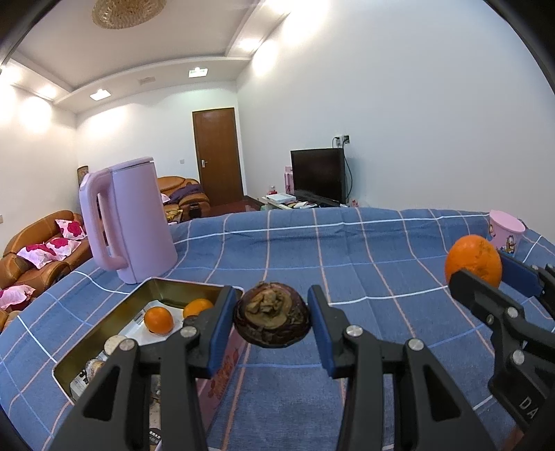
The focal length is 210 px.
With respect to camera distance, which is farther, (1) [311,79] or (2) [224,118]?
(2) [224,118]

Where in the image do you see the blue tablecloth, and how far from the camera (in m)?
(312, 250), 0.361 m

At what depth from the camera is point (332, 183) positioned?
1.627 meters

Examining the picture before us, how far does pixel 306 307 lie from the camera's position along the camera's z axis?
106 mm

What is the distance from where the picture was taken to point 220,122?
3.769 m

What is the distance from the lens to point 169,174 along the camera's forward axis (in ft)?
11.955

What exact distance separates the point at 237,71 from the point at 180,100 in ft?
4.128

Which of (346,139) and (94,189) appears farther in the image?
(346,139)

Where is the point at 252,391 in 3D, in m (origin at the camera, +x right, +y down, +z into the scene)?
(-0.016, 0.131, 0.146)

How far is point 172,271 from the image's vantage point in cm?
35.8

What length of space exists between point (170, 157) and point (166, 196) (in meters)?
1.055

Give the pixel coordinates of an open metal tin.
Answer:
(90,342)

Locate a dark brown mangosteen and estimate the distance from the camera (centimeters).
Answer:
(272, 319), 9.8 centimeters

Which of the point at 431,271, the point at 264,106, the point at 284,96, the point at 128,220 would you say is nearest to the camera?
the point at 431,271

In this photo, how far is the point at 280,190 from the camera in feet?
9.502

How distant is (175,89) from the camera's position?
316.9 centimetres

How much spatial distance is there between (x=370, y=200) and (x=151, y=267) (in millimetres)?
1523

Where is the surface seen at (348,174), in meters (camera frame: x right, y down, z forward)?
(0.628, -0.510, 1.601)

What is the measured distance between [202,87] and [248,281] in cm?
458.1

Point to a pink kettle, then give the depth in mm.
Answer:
(128, 219), 291 mm

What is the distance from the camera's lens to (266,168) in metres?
3.176
